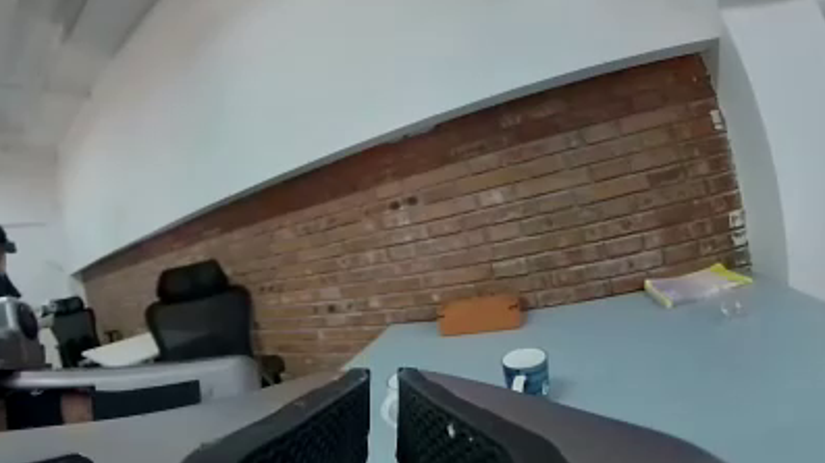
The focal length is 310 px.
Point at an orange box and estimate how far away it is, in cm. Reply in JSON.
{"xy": [483, 312], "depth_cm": 84.9}
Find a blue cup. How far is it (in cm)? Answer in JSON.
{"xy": [524, 368], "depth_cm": 45.5}
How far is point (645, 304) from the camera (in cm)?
67.2
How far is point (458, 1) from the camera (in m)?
0.83
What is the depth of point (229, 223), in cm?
156.5
